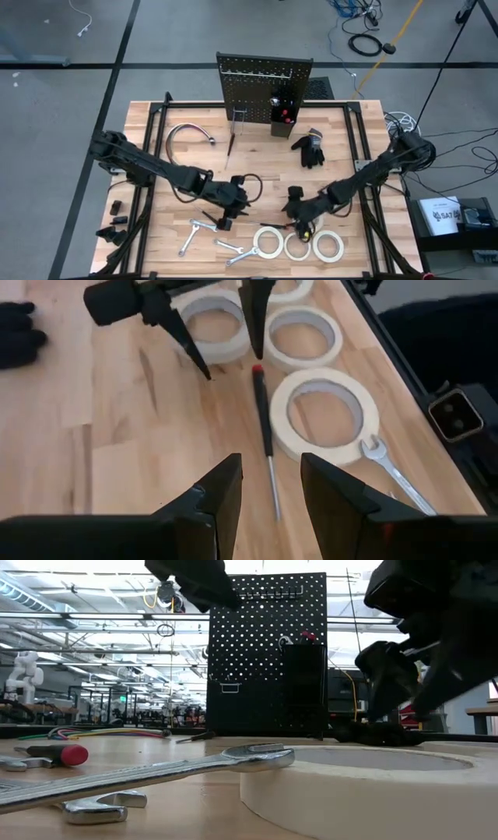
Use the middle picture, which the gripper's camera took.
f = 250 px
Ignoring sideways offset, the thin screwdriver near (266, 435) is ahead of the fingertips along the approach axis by 6 in.
